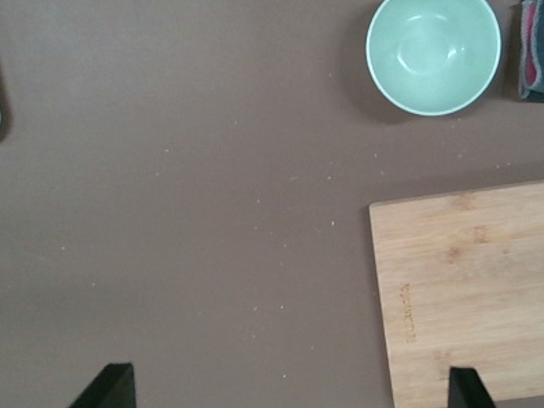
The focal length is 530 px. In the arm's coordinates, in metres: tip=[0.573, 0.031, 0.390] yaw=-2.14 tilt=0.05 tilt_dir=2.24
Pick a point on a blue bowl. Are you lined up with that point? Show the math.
Blue bowl: pixel (433, 46)
Spot straight below the gripper: (323, 181)
Gap right in the image ≈ 0.107 m
Gap up in the image ≈ 0.133 m
Image right, in the arm's axes = (cos(yaw), sin(yaw)) = (cos(-2.14), sin(-2.14)) = (-0.539, -0.842)
Image up, in the arm's axes = (-sin(yaw), cos(yaw)) = (0.842, -0.539)
Move = gap right · image right + gap up · image up = 0.107 · (-0.539, -0.842) + 0.133 · (0.842, -0.539) = (0.054, -0.162) m
Target = tip + move = (0.573, 0.031) + (0.054, -0.162) = (0.627, -0.131) m
Length of the move = √(0.054² + (-0.162)²) = 0.171 m
Lined up (within 0.02 m)? 0.171 ≥ 0.02, so no
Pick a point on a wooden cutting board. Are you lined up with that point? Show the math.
Wooden cutting board: pixel (495, 287)
Spot straight below the gripper: (323, 181)
Gap right in the image ≈ 0.178 m
Gap up in the image ≈ -0.113 m
Image right, in the arm's axes = (cos(yaw), sin(yaw)) = (cos(-2.14), sin(-2.14)) = (-0.539, -0.842)
Image up, in the arm's axes = (-sin(yaw), cos(yaw)) = (0.842, -0.539)
Move = gap right · image right + gap up · image up = 0.178 · (-0.539, -0.842) + (-0.113) · (0.842, -0.539) = (-0.191, -0.089) m
Target = tip + move = (0.573, 0.031) + (-0.191, -0.089) = (0.382, -0.058) m
Length of the move = √((-0.191)² + (-0.089)²) = 0.211 m
Lined up (within 0.02 m)? 0.211 ≥ 0.02, so no
